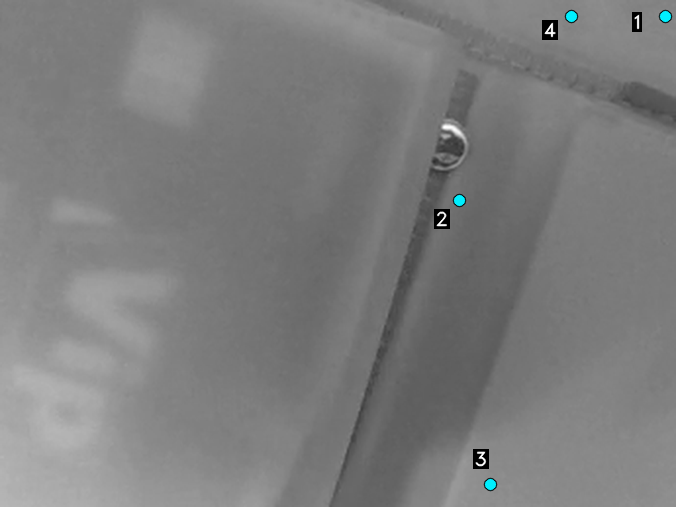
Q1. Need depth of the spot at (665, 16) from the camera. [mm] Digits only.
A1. 107

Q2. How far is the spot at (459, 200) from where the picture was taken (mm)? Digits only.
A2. 98

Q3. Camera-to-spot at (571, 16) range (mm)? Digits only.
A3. 106

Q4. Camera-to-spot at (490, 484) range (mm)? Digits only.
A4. 101

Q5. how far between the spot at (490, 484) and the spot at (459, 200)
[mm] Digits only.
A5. 38

